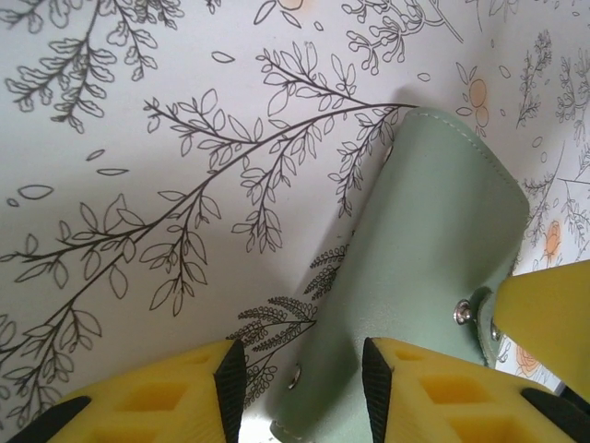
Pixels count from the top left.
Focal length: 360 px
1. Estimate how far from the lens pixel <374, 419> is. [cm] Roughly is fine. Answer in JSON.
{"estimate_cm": 8}
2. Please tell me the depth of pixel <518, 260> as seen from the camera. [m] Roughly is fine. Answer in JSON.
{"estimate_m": 0.18}
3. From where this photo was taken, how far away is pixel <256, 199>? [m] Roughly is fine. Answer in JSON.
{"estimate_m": 0.09}
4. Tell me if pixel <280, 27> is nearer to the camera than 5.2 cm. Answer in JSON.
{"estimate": false}
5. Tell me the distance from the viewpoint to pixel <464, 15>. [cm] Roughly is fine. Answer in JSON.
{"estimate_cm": 14}
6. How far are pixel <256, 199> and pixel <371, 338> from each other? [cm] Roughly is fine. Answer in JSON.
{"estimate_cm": 5}
